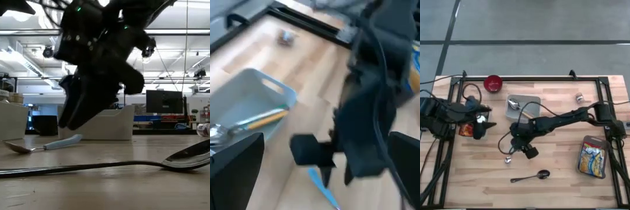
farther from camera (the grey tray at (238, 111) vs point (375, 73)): grey tray at (238, 111)
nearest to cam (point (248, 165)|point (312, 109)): point (248, 165)
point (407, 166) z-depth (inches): 3.6
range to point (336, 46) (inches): 27.4
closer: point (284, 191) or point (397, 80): point (397, 80)
